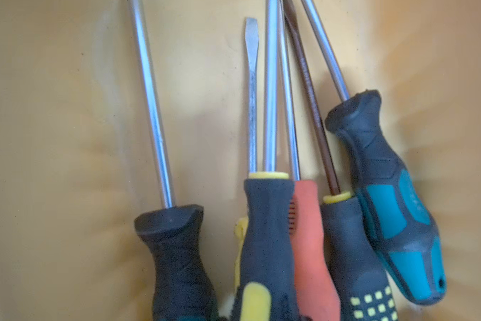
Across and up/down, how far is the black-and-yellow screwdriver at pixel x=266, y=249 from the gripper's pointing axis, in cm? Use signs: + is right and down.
0.2, -2.9
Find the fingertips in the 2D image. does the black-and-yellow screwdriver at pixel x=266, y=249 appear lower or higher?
higher
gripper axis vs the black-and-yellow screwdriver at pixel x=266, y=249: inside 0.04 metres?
yes
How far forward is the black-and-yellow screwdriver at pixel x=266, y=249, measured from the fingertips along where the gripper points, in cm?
0.5
